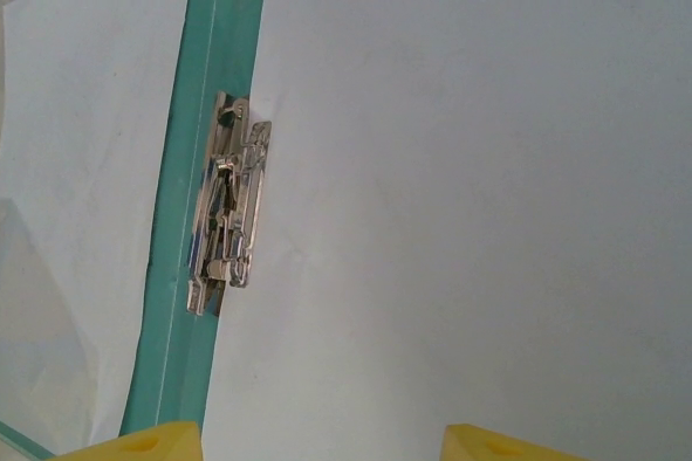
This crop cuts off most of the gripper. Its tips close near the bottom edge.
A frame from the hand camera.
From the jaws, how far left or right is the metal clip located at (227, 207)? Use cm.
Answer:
4.0 cm left
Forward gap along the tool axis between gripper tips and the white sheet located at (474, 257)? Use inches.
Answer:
2.4 in
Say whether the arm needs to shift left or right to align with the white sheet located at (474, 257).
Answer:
right
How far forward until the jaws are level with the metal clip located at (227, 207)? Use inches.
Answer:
4.9 in
